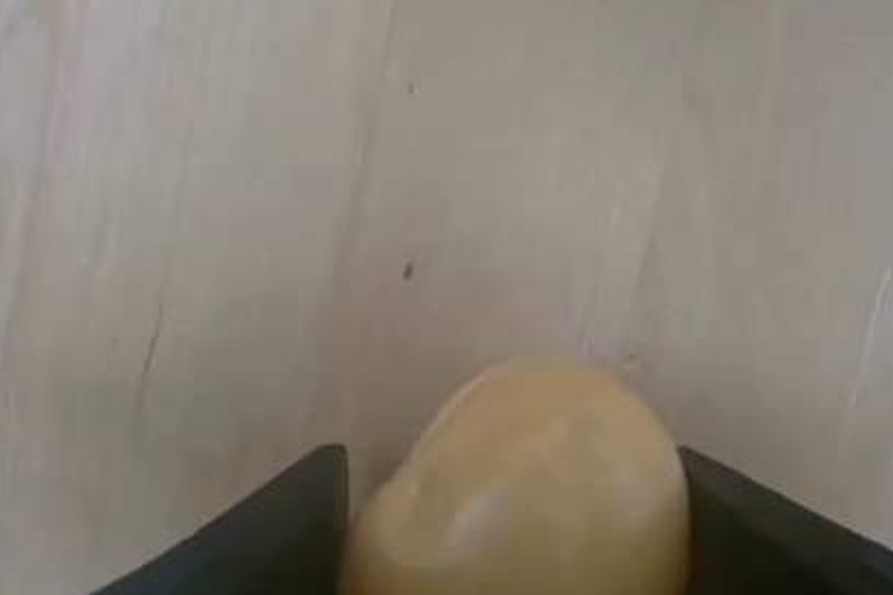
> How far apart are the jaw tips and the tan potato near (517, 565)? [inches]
1.1 in.
